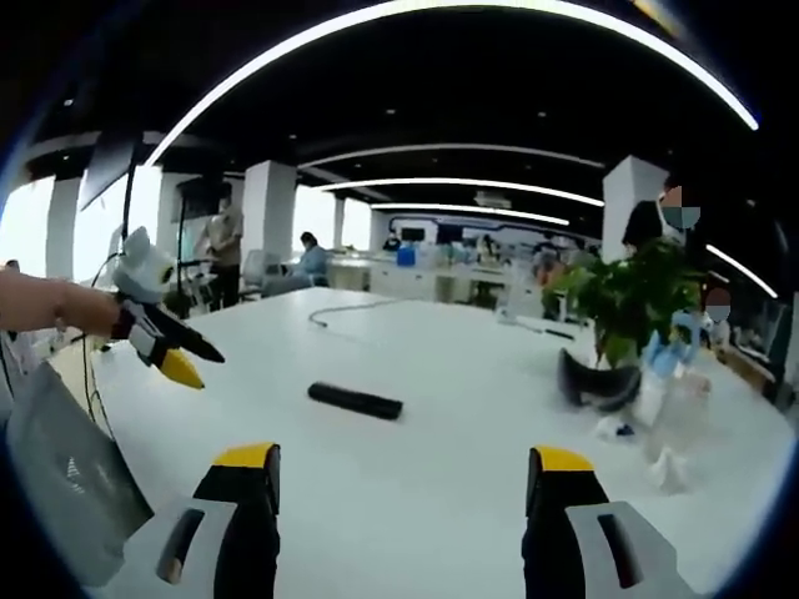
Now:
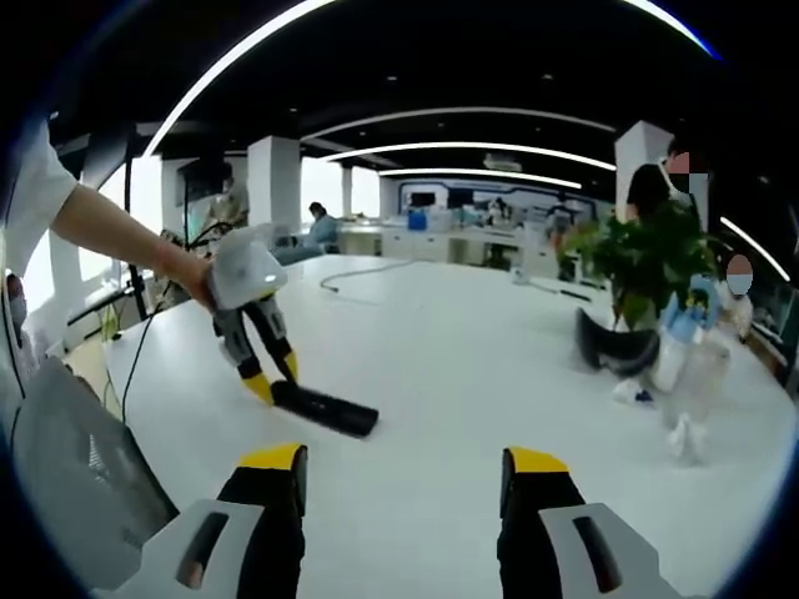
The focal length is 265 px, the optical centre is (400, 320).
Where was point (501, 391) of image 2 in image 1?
[484, 429]
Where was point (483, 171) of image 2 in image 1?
[474, 208]
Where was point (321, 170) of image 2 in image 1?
[315, 199]
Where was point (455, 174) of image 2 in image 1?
[445, 210]
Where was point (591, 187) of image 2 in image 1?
[578, 224]
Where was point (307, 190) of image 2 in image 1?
[300, 219]
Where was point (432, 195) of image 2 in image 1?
[422, 230]
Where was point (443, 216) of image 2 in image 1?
[432, 252]
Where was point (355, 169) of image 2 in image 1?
[348, 200]
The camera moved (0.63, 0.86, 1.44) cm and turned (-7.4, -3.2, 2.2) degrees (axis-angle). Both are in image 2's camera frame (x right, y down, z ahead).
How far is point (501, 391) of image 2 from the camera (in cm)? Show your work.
In image 1: (484, 429)
Lens distortion: too large to triangulate
Depth ≈ 33.1 cm
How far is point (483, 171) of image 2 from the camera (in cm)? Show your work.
In image 1: (474, 208)
Lens distortion: too large to triangulate
Depth ≈ 447.2 cm
